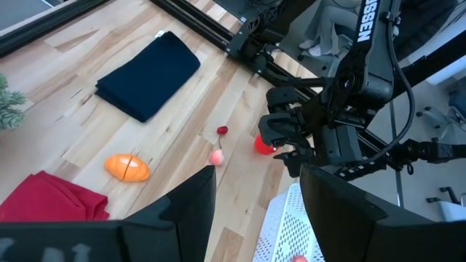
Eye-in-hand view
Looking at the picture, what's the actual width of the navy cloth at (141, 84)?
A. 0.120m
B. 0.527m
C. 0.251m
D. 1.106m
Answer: A.
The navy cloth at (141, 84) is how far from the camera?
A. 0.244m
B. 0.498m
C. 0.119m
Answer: B.
